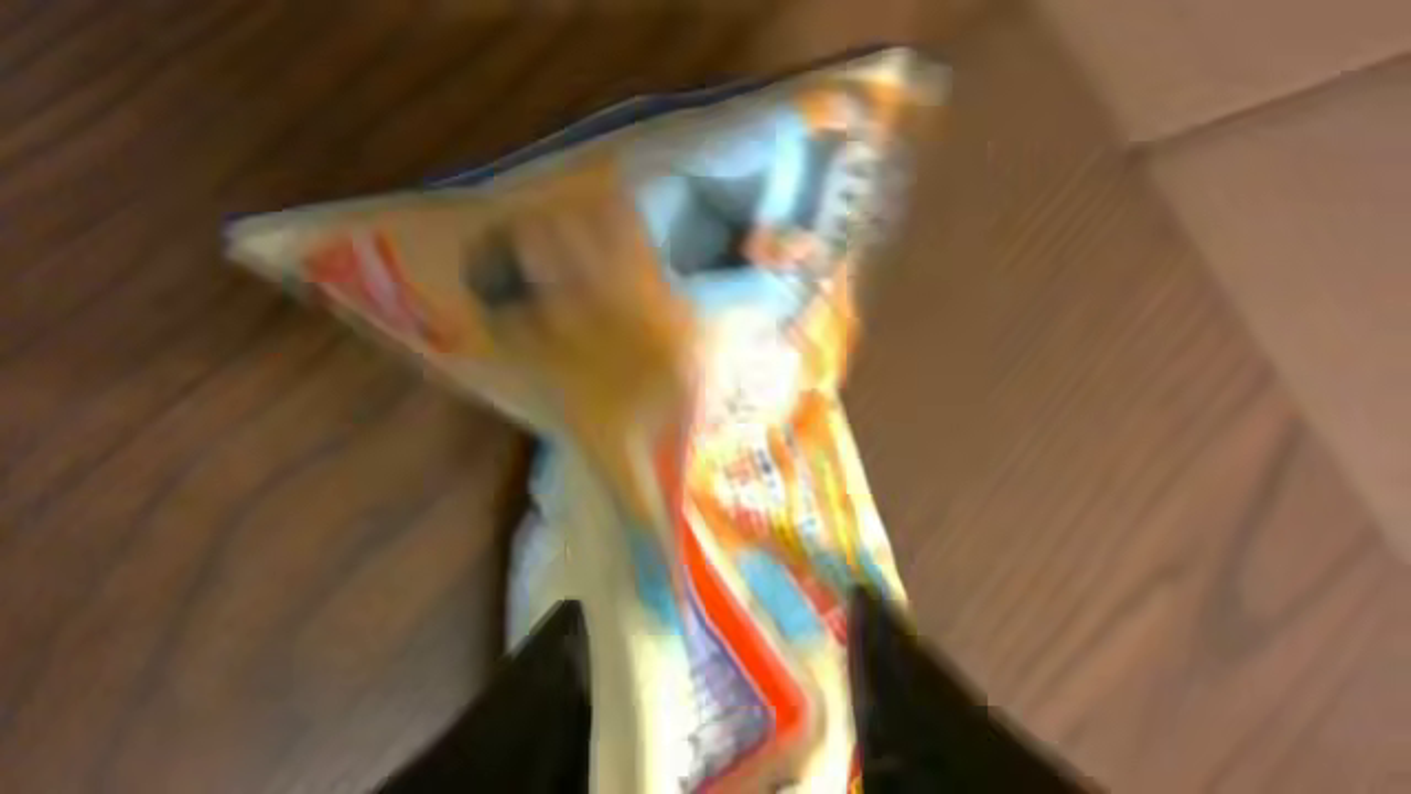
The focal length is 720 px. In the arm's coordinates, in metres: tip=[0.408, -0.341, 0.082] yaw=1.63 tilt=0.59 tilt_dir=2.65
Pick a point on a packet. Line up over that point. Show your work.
Packet: pixel (717, 221)
Going straight down, the gripper lands at: (578, 553)
Error right in the image ≈ 0.029 m
Error up in the image ≈ 0.083 m
Image right, in the arm's axes = (cos(yaw), sin(yaw)) = (cos(1.63), sin(1.63)) = (-0.059, 0.998)
Image up, in the arm's axes = (-sin(yaw), cos(yaw)) = (-0.998, -0.059)
Move = error right · image right + error up · image up = 0.029 · (-0.059, 0.998) + 0.083 · (-0.998, -0.059) = (-0.085, 0.024) m
New position = tip + move = (0.408, -0.341) + (-0.085, 0.024) = (0.323, -0.317) m
Distance to move = √((-0.085)² + 0.024²) = 0.088 m
Lined up already (within 0.02 m)? 0.088 ≥ 0.02, so no
